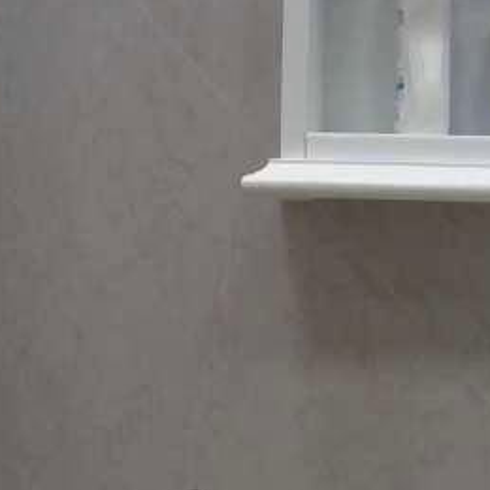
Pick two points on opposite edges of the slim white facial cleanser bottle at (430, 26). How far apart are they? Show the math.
Physical size ≈ 3.5 cm
Edge pixels: (398, 26), (449, 26)
Size in the image = 449 - 398 = 51 px
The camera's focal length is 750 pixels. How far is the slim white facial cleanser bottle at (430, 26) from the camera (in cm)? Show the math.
Depth = focal length × physical size / size in the image = 750 × 3.5 / 51 = 51.5 cm
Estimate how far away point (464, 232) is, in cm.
57.7
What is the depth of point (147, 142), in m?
0.604
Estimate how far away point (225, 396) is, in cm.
62.6
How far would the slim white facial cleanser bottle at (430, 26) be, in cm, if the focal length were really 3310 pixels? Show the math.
Depth = focal length × physical size / size in the image = 3310 × 3.5 / 51 = 227.2 cm
